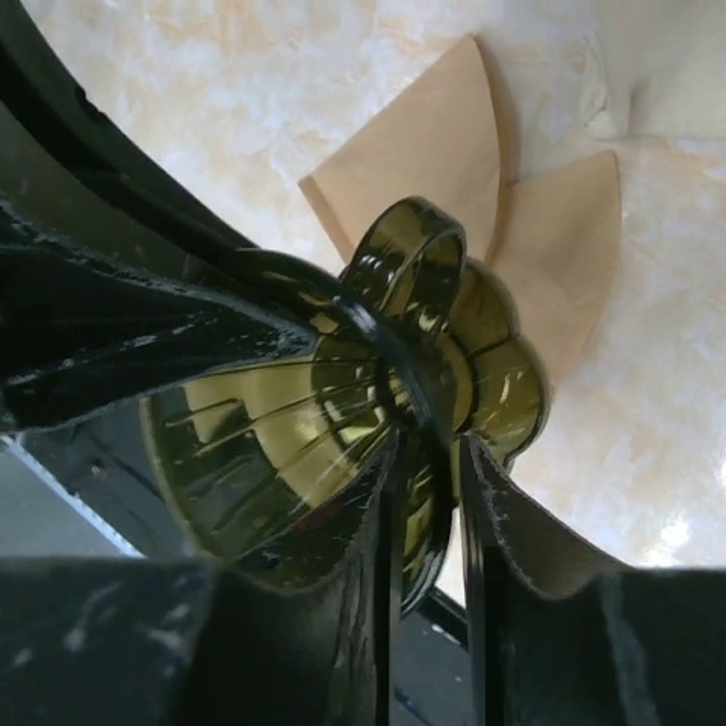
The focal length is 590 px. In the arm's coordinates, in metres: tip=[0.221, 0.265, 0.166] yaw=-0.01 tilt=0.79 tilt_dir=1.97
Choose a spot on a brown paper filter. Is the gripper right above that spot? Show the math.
Brown paper filter: pixel (430, 147)
Where the gripper would land: (473, 419)
Error right in the image ≈ -0.063 m
Error up in the image ≈ 0.103 m
Image right, in the arm's axes = (cos(yaw), sin(yaw)) = (cos(-0.01), sin(-0.01)) = (1.000, -0.010)
Image up, in the arm's axes = (-sin(yaw), cos(yaw)) = (0.010, 1.000)
Move = error right × image right + error up × image up = -0.063 × (1.000, -0.010) + 0.103 × (0.010, 1.000) = (-0.062, 0.104) m
Goal = tip + move = (0.221, 0.265) + (-0.062, 0.104) = (0.159, 0.369) m
Distance to move = √((-0.062)² + 0.104²) = 0.121 m
Lined up (within 0.02 m)? 0.121 ≥ 0.02, so no
